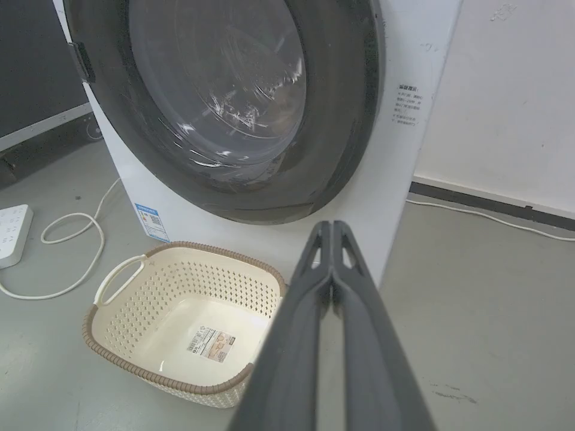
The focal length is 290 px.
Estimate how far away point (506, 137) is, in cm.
81.2
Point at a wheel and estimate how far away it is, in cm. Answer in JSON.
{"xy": [2, 168], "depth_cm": 93.4}
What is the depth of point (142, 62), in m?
0.46
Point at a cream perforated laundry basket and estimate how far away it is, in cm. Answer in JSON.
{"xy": [178, 328], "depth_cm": 60.2}
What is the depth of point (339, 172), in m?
0.38
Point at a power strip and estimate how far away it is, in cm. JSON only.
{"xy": [2, 244], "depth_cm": 72.4}
